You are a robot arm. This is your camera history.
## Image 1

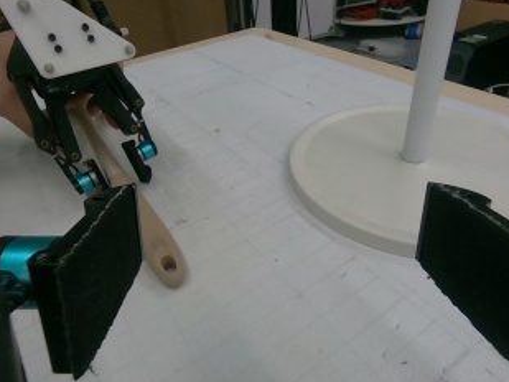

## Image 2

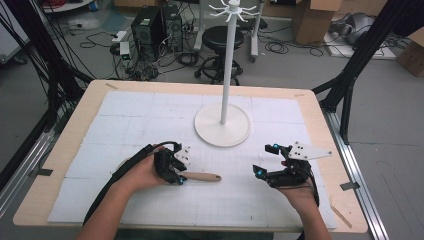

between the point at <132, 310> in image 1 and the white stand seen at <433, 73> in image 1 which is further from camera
the white stand seen at <433, 73> in image 1
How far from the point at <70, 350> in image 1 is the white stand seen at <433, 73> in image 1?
~27.5 centimeters
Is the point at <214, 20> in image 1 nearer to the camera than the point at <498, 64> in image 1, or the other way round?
the point at <498, 64> in image 1
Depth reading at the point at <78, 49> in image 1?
~23.2 centimeters
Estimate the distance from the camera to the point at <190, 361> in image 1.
~19.0 centimeters
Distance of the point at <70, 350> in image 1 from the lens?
~6.4 centimeters
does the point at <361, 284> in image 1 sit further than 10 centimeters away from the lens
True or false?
true
